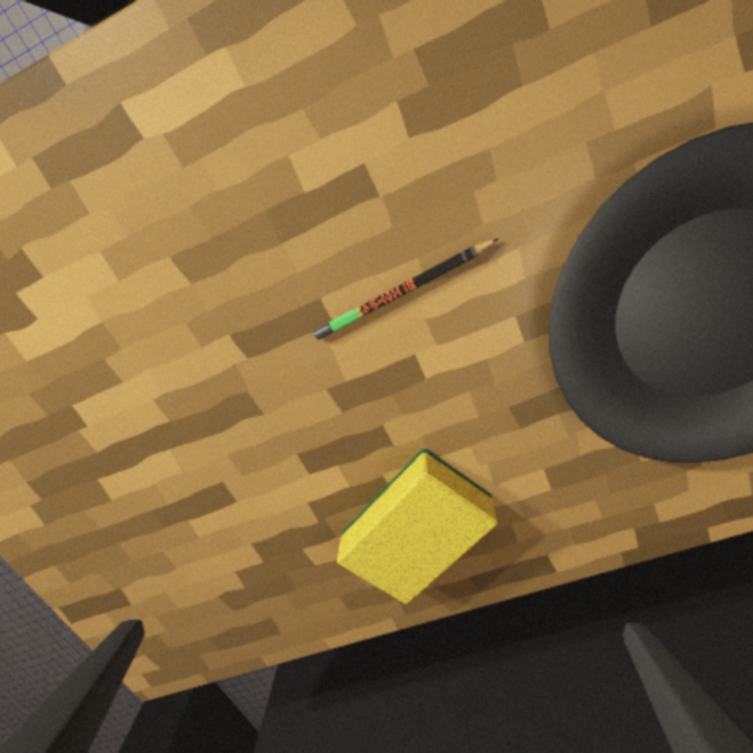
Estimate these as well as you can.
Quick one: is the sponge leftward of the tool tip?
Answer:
No.
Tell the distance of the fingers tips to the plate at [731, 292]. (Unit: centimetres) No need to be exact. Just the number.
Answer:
33
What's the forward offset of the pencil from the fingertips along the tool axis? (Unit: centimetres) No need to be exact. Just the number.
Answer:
25
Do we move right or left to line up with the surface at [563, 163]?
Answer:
right
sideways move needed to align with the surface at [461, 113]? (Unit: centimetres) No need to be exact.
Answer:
4 right
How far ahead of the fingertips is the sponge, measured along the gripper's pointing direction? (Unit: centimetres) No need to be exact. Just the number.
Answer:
23
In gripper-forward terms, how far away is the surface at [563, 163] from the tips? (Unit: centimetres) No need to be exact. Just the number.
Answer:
25
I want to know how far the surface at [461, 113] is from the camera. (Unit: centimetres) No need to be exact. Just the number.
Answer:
29
